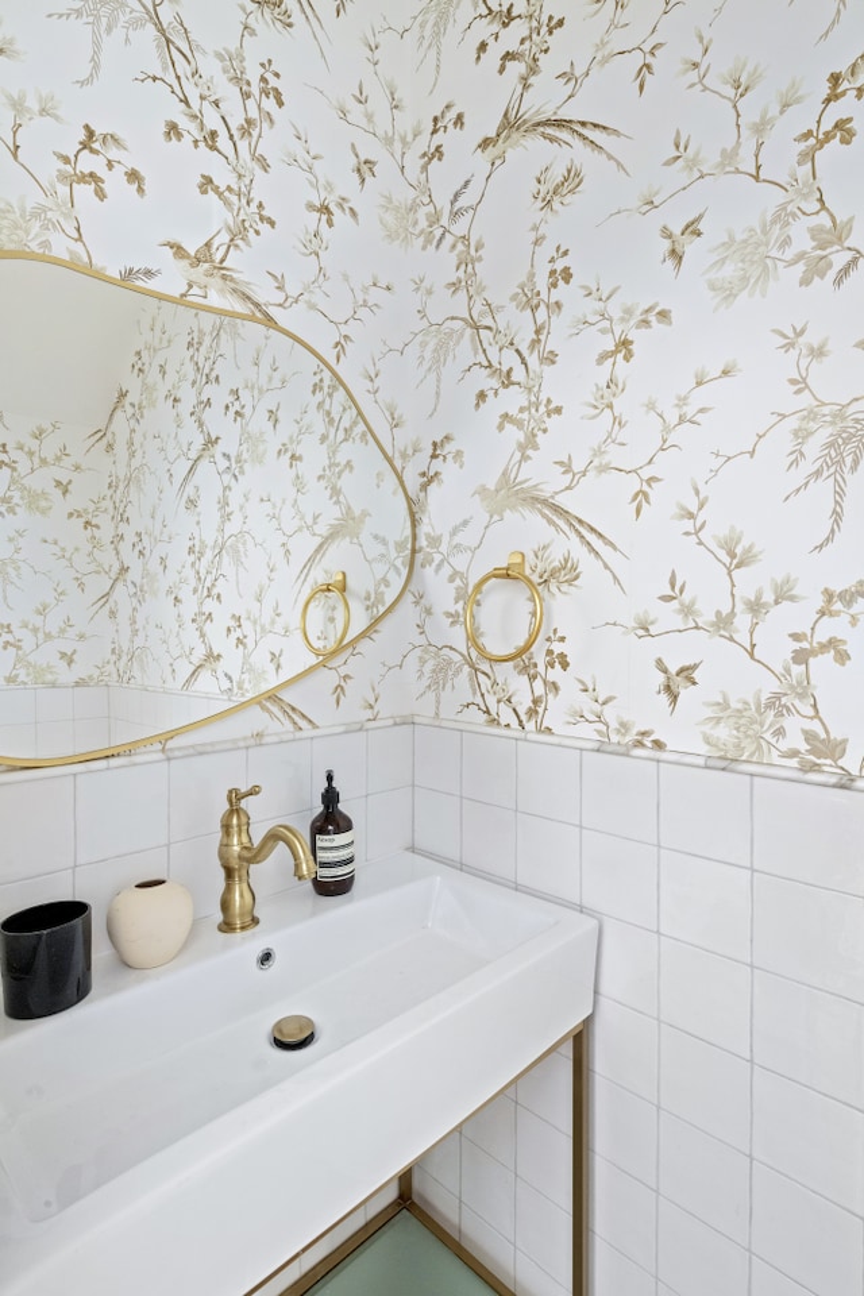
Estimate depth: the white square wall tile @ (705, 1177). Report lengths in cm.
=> 106.0 cm
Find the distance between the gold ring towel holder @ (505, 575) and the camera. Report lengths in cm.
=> 125.9 cm
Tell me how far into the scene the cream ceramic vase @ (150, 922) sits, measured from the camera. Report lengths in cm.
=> 101.1 cm
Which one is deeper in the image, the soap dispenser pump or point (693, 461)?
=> The soap dispenser pump
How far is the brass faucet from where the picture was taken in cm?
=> 113.1 cm
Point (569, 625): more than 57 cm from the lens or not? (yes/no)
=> Yes
